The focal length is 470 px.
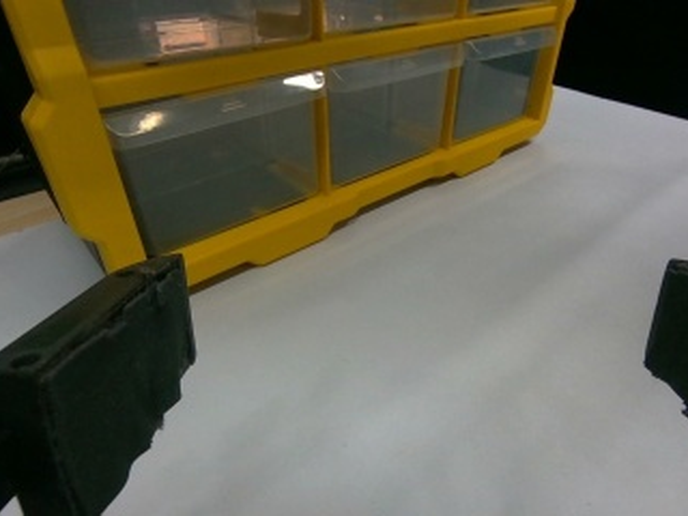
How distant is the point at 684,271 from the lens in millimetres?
71

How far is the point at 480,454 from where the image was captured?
0.616 feet

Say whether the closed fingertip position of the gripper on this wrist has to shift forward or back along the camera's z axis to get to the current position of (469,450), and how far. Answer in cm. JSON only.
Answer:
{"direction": "forward", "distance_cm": 7.7}

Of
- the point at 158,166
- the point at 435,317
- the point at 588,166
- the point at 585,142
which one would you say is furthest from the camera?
the point at 585,142

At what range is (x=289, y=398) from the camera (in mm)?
212

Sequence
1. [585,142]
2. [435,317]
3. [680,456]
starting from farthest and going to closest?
[585,142], [435,317], [680,456]

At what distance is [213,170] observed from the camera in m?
0.253

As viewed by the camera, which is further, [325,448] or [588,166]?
[588,166]

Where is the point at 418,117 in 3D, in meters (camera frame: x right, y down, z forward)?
(0.054, -0.103, 0.337)

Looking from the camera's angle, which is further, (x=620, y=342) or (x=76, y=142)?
(x=620, y=342)

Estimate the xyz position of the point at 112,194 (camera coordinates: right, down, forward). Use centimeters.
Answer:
(-10.2, -2.8, 21.3)

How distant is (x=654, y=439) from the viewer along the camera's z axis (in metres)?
0.190

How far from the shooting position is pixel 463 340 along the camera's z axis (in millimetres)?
238

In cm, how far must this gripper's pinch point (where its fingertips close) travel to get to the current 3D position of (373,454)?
10.6

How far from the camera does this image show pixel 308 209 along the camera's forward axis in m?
0.298

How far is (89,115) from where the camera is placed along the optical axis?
7.62 inches

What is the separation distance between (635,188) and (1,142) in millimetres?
1731

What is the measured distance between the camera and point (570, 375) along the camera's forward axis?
21.9cm

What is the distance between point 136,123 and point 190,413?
0.128 metres

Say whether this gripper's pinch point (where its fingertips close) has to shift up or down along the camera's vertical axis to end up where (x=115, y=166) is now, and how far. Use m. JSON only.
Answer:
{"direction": "up", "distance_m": 0.047}

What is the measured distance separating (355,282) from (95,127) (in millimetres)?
151

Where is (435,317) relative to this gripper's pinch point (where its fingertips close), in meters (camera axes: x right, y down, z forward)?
(0.033, 0.025, 0.140)

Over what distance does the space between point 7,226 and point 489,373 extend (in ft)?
1.078

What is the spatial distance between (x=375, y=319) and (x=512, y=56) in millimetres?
261

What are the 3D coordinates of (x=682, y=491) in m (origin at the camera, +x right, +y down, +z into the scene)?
(0.132, 0.091, 0.172)

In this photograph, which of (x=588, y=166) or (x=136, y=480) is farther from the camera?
(x=588, y=166)

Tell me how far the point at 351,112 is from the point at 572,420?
0.212 meters
